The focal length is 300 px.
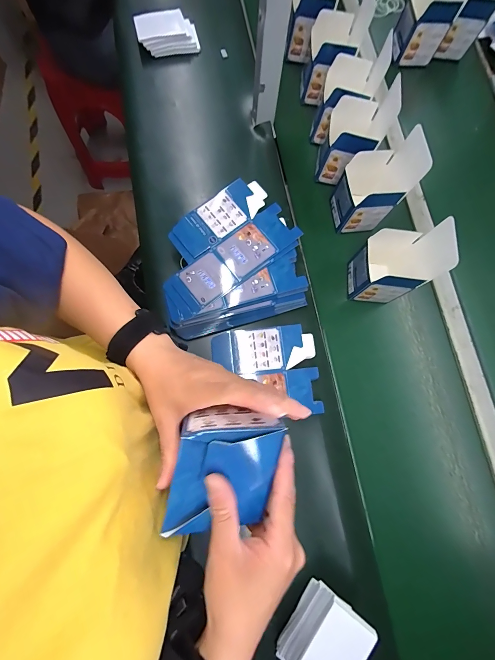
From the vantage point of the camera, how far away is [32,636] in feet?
0.464

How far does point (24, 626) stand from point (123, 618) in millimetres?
51

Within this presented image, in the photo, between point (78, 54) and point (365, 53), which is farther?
point (78, 54)

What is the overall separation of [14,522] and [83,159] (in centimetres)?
148.1

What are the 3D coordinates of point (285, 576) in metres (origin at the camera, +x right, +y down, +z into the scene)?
(0.026, 0.167, 0.203)

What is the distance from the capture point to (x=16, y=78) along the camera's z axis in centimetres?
137.2

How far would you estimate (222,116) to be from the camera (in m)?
0.648

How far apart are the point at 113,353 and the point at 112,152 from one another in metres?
1.448

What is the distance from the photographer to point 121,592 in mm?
175

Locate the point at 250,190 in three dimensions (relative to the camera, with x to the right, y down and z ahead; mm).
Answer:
(5, -254, 545)

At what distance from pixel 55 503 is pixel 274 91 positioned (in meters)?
0.695

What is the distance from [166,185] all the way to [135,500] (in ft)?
1.963

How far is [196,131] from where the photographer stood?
0.646 m

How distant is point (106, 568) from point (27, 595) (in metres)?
0.040

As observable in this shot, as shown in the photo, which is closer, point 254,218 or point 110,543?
point 110,543

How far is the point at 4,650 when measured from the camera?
13.4cm

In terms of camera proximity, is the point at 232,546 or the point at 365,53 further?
the point at 365,53

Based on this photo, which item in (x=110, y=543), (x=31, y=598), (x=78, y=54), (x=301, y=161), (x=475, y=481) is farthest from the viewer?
(x=78, y=54)

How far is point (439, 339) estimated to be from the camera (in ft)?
1.893

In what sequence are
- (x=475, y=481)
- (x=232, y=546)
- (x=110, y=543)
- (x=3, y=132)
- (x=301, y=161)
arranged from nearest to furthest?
(x=110, y=543), (x=232, y=546), (x=475, y=481), (x=301, y=161), (x=3, y=132)

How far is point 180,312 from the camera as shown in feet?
1.653

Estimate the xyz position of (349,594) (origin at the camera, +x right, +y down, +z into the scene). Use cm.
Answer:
(16.1, 41.7, 47.2)

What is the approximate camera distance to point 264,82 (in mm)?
545
